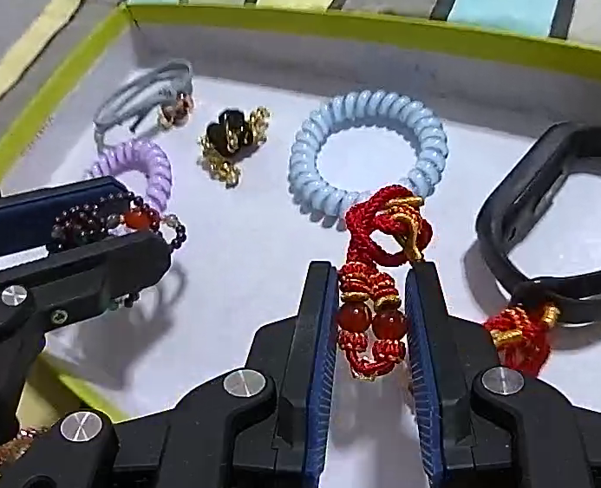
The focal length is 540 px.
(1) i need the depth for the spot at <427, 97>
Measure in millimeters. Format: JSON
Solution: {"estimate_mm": 187}
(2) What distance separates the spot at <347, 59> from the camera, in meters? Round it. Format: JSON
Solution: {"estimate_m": 0.20}
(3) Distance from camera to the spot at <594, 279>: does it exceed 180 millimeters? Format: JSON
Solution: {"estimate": false}
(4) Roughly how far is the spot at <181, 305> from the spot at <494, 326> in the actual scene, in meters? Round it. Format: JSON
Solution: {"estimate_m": 0.10}
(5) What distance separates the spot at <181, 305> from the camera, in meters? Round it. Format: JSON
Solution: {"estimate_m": 0.18}
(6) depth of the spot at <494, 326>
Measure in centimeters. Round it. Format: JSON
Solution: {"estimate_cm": 12}
